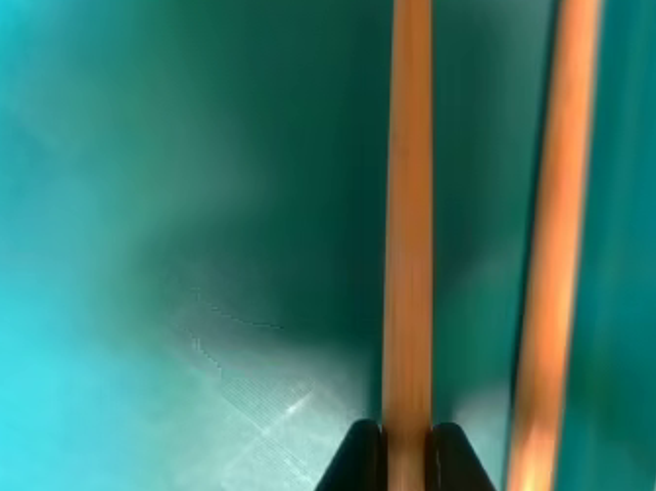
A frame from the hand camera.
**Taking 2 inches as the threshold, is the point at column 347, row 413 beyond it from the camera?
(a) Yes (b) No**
a

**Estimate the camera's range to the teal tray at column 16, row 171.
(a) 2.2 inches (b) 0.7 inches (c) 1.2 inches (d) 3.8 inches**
d

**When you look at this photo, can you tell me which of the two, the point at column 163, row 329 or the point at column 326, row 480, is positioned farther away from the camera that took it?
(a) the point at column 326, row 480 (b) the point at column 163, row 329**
b

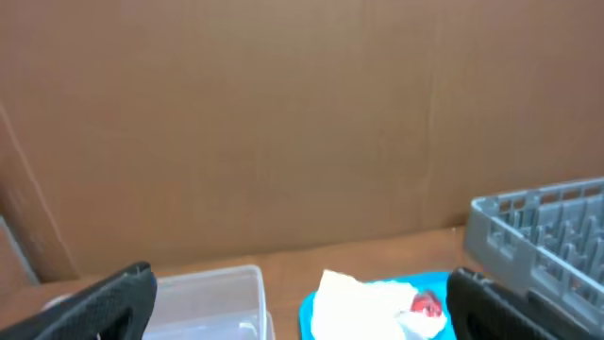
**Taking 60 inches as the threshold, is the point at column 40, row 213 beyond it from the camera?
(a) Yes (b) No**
b

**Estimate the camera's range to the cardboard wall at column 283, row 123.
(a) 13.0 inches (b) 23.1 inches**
b

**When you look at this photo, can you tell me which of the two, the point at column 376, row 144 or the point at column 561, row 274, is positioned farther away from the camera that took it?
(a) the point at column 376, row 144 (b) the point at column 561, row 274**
a

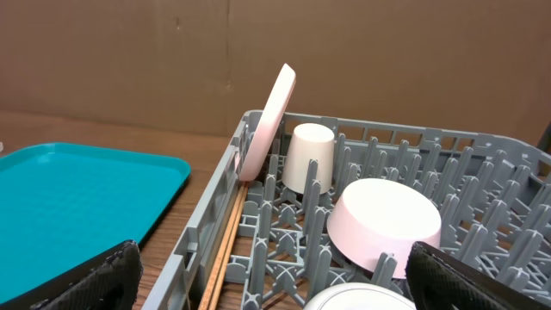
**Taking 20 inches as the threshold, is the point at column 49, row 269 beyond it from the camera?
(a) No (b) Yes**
a

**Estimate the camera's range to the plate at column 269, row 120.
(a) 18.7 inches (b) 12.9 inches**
b

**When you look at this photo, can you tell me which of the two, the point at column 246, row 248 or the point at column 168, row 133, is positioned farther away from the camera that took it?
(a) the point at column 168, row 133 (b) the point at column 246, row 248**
a

